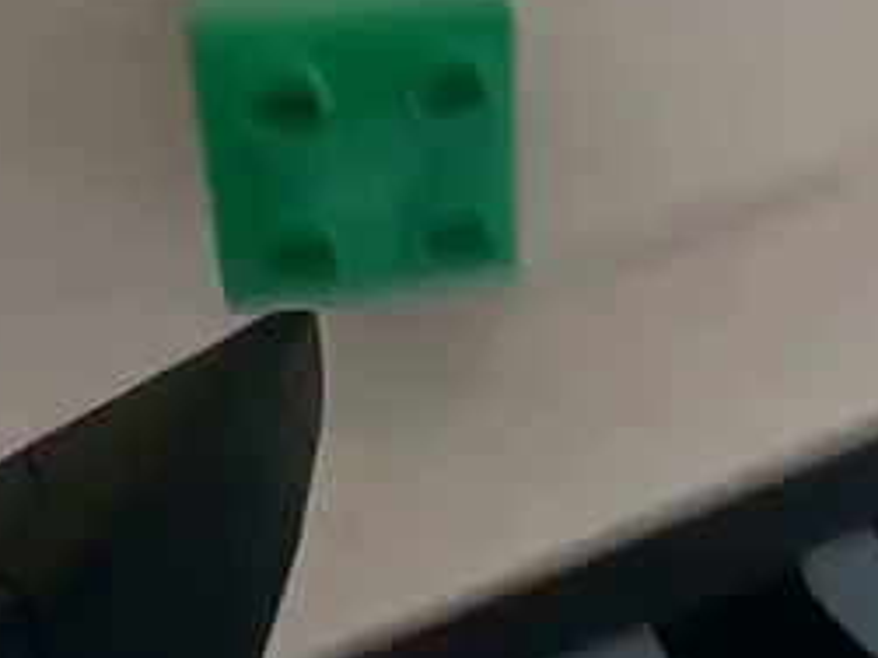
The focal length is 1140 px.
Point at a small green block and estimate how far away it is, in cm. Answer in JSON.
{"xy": [355, 54], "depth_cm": 11.9}
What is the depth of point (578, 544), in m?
0.19
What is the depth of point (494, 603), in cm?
18.7
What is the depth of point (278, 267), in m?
0.13
